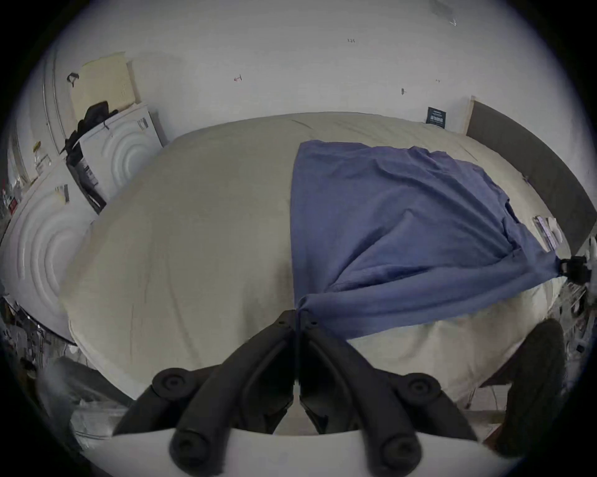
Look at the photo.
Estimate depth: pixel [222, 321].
16.8 cm
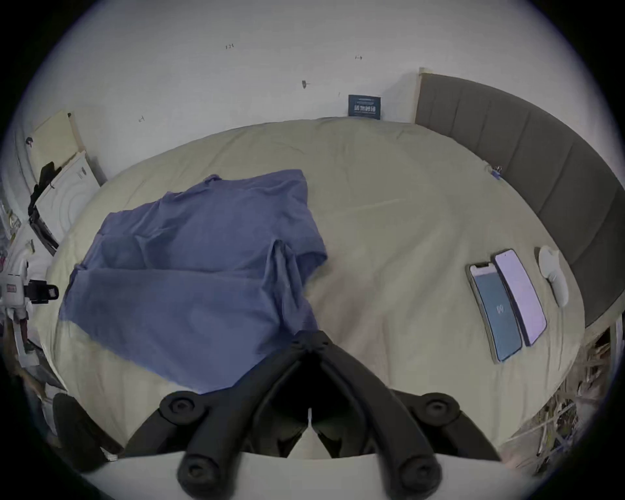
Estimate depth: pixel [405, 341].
15.4 cm
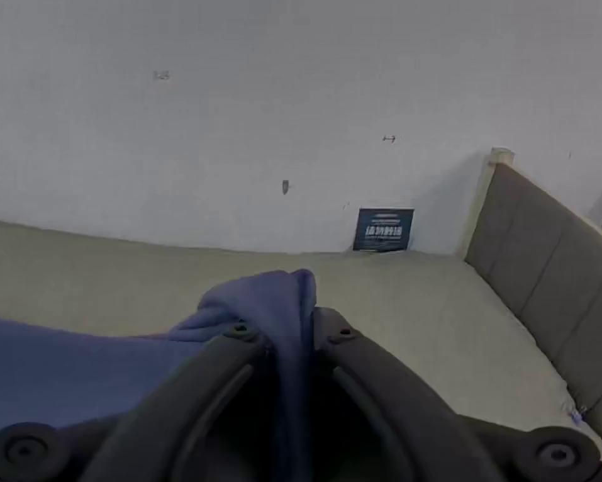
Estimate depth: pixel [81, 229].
96.3 cm
